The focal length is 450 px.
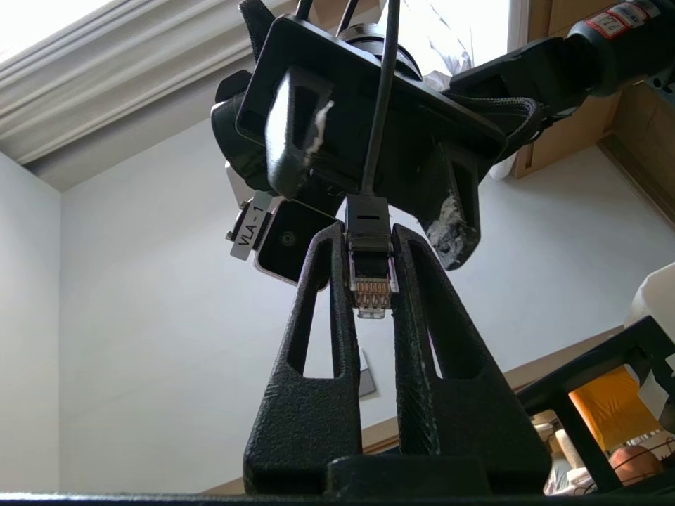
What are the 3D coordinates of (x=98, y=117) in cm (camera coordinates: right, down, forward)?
(-124.1, -70.7, 231.9)

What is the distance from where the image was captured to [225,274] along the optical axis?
6.969 feet

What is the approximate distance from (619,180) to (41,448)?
2.707 meters

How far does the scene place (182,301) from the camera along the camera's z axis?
2099 mm

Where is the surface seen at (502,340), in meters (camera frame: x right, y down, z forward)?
(0.664, 0.353, 1.830)

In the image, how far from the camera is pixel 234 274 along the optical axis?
2.114 m

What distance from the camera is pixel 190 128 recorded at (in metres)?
2.634

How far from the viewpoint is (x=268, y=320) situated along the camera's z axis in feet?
6.454

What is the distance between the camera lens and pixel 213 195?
2360 mm

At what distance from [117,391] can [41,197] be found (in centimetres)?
117.9

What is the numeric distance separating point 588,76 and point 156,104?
2406 mm

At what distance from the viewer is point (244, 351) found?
192.6cm

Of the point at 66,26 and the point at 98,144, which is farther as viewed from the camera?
the point at 98,144

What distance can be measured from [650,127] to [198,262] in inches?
81.60

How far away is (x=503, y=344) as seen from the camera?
1.823 m

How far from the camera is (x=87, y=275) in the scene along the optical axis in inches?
89.74

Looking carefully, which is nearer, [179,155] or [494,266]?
[494,266]

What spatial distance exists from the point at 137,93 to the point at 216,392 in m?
1.575

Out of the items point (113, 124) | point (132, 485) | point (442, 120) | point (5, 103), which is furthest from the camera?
point (113, 124)

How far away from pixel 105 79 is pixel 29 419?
1589 mm

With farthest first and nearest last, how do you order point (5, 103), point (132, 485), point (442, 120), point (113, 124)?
1. point (113, 124)
2. point (5, 103)
3. point (132, 485)
4. point (442, 120)

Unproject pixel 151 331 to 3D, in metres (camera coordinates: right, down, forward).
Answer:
(-0.854, 0.360, 2.055)
